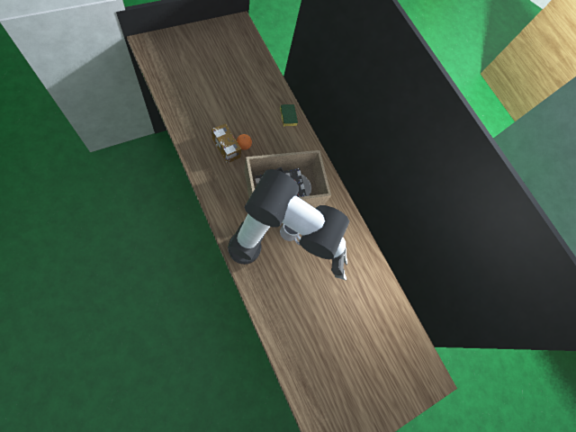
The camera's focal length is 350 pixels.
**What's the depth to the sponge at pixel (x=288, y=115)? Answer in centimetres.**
157 centimeters

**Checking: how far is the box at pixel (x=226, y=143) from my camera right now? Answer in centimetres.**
141 centimeters

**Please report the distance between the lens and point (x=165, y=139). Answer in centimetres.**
232 centimeters

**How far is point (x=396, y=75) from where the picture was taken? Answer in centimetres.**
146 centimeters

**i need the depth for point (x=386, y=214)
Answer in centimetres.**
192 centimeters

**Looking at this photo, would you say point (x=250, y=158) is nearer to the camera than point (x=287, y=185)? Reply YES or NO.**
NO

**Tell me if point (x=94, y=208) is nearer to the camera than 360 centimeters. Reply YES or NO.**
YES

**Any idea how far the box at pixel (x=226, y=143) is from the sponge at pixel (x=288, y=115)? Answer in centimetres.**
33 centimeters

